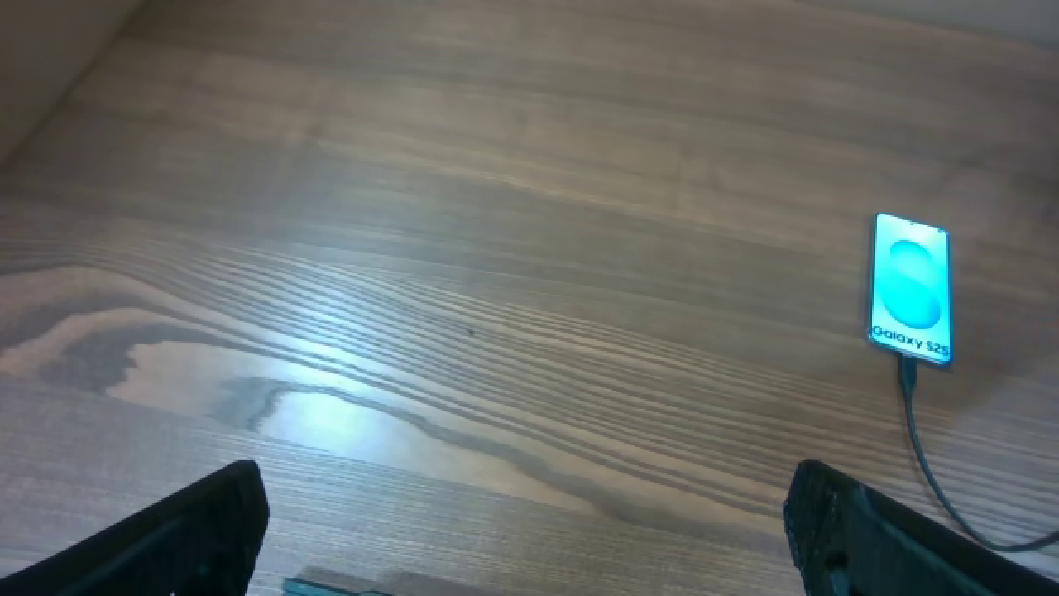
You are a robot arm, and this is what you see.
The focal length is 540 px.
The physical width of the phone comes out to 7.2 cm.
